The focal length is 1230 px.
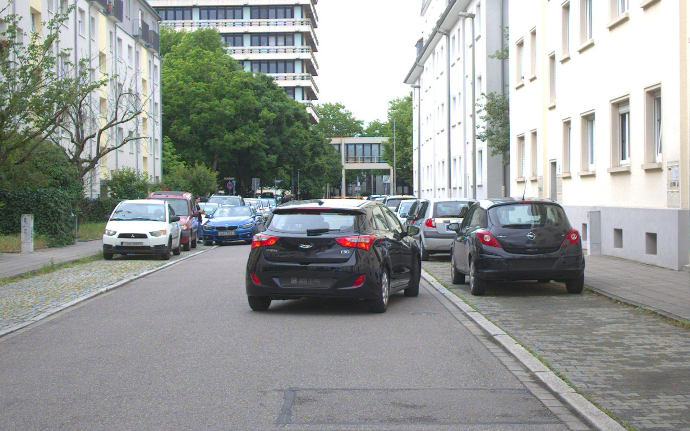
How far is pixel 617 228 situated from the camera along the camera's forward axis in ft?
86.4

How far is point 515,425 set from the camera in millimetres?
8103

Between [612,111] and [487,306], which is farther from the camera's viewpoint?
[612,111]

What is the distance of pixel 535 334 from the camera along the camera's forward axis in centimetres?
1321

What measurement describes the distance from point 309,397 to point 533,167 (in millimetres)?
32679

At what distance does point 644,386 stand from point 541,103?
95.2 feet

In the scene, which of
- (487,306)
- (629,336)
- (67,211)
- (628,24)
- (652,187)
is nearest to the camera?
(629,336)

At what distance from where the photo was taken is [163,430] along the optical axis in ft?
26.3

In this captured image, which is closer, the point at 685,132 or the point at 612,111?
the point at 685,132

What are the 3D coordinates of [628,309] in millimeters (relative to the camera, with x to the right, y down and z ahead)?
(3739, 1275, 16135)

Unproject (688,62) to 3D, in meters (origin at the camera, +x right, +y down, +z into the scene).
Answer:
(5.96, -2.56, 21.24)

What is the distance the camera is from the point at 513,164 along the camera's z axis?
4931 cm

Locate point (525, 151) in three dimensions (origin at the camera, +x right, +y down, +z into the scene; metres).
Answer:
(6.19, -2.00, 41.73)

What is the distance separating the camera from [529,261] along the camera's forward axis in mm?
17954

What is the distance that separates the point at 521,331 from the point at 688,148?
352 inches

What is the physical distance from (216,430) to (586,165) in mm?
24548

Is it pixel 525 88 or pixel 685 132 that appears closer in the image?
pixel 685 132

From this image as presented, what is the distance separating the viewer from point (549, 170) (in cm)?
3682

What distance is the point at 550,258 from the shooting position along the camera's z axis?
18.0 m

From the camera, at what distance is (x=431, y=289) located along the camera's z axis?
19632 mm

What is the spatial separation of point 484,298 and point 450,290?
1649 millimetres

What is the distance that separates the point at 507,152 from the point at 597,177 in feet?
63.5

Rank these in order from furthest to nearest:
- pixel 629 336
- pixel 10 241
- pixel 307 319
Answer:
1. pixel 10 241
2. pixel 307 319
3. pixel 629 336
